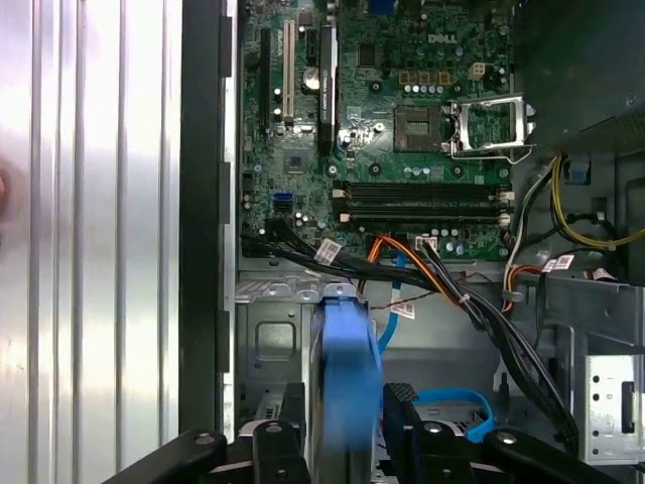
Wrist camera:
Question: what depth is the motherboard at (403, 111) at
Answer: 360 mm.

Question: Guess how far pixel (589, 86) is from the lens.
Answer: 272 mm.

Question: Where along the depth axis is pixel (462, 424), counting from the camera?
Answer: 361 mm.

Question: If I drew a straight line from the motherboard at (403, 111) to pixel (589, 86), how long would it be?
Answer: 141 mm.

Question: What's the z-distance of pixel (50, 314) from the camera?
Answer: 366 mm.

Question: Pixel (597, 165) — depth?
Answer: 376 mm.

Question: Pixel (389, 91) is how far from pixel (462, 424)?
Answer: 310 mm.

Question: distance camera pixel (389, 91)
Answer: 361 mm.

